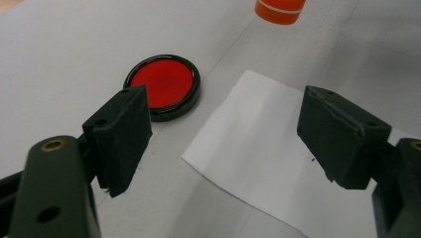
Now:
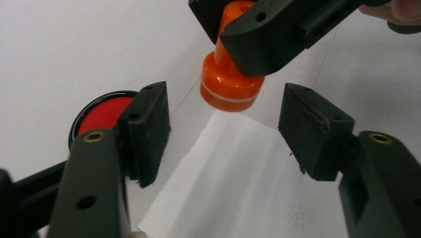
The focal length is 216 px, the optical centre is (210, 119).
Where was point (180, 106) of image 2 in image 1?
[214, 70]
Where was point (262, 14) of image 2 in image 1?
moved
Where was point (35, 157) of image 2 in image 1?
[97, 106]
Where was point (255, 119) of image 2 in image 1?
[279, 80]
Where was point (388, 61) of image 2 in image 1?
[403, 35]
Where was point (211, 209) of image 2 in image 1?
[243, 146]
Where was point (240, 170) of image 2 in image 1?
[267, 118]
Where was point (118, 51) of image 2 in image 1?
[159, 26]
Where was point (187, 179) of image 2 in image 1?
[222, 124]
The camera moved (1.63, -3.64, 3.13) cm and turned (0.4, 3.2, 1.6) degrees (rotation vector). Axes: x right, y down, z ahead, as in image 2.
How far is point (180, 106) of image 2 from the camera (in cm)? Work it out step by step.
In image 1: (214, 70)
Lens distortion: small
Corrected for the turn = (214, 70) rotated by (-0.4, -3.2, -1.6) degrees = (201, 72)
Disparity in y = 72 - 106 = -34 px
Pixels from centre = 72 - 119 = -47 px
Depth = (focal length * move down - pixels from centre * move ahead) / disparity = (216 * (-3.64) - (-47) * 3.13) / (-34) = (-786.24 - (-147.11)) / (-34) = -639.13 / (-34) = 18.8 cm
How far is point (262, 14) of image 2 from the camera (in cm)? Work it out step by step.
In image 1: it moved, so can't triangulate
Depth by eye ≈ 5.9 cm
